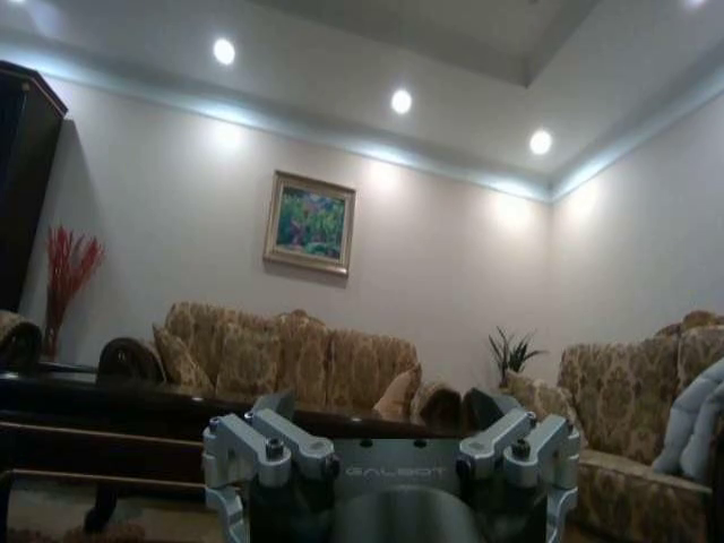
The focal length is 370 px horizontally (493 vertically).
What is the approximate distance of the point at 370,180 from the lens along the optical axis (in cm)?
357.0

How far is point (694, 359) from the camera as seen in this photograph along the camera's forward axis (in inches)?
65.12

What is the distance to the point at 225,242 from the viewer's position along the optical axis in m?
3.180

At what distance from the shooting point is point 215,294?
3.095 meters

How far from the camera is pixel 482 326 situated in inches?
140.61

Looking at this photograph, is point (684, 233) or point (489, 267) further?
point (489, 267)

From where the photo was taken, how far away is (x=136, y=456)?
1074 millimetres

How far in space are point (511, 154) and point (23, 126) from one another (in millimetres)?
4139

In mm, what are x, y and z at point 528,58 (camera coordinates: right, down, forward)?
(1275, -1277, 2806)

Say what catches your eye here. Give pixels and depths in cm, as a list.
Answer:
- framed painting [309,222]: 336.5 cm

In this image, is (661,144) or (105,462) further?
(661,144)

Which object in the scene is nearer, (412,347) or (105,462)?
(105,462)

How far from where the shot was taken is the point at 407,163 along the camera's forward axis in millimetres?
3684

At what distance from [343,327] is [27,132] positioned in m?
2.649

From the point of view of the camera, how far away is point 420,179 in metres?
3.682

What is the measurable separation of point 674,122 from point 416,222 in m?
2.076

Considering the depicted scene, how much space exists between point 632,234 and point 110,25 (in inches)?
171.78

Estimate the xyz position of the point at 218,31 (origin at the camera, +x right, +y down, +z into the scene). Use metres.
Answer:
(-1.136, -1.440, 2.818)
